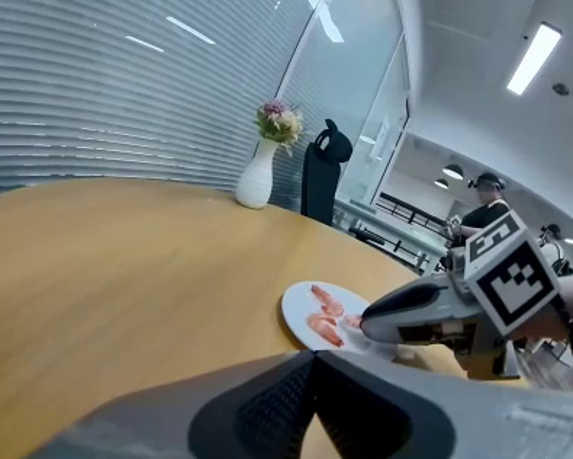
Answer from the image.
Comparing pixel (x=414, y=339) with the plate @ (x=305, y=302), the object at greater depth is the plate @ (x=305, y=302).
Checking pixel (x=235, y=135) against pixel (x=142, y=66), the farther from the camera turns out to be pixel (x=235, y=135).
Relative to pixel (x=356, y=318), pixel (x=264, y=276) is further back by 43 millimetres.
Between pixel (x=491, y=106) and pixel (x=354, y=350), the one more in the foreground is pixel (x=354, y=350).
